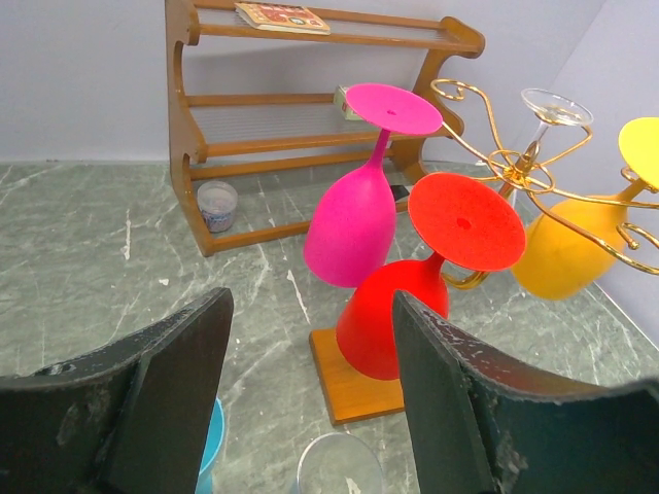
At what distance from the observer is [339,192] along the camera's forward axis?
0.351 metres

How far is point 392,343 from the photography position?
305 mm

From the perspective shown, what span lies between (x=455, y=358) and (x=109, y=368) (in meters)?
0.069

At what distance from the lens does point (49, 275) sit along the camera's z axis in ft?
1.688

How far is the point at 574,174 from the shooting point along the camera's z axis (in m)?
0.870

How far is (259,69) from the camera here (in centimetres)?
67.6

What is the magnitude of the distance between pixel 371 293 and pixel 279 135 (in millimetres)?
459

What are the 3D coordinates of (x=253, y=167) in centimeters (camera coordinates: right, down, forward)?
(-14.0, -15.5, 75.7)

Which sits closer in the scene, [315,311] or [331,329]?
[331,329]

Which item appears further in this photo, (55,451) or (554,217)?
(554,217)

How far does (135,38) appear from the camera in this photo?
581 millimetres

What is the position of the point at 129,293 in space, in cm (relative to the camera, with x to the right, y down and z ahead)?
(-26.0, 5.8, 52.3)

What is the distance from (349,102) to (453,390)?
0.818ft

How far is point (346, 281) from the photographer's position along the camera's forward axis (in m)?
0.385

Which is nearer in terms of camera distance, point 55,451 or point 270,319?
point 55,451

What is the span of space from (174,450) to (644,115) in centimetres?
94.5

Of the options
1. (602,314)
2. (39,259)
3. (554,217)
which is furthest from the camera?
(602,314)

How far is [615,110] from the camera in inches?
30.84

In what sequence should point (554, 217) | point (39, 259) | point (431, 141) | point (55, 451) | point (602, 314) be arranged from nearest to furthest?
point (55, 451), point (554, 217), point (39, 259), point (602, 314), point (431, 141)

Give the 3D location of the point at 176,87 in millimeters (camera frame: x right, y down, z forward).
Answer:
(-204, -218, 539)

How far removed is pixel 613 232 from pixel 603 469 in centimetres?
37.3

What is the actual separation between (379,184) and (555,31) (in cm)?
72.8

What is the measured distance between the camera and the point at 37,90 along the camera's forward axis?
1.935ft
